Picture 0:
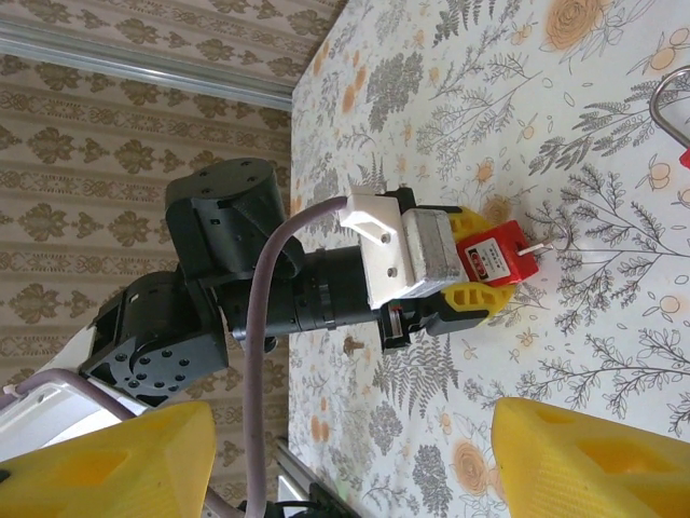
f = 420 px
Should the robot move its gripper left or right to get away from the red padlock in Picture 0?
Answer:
left
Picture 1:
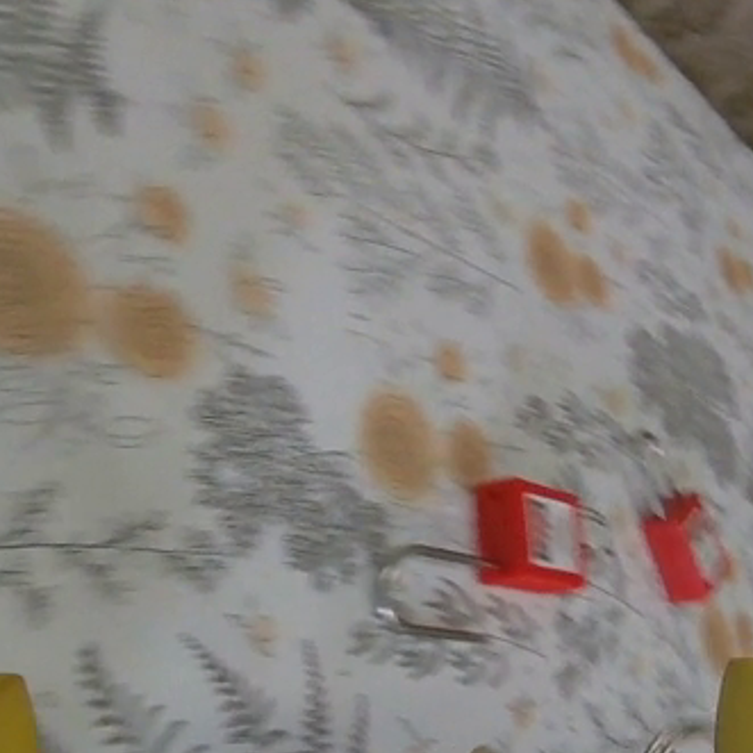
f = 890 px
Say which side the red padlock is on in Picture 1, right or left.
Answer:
right
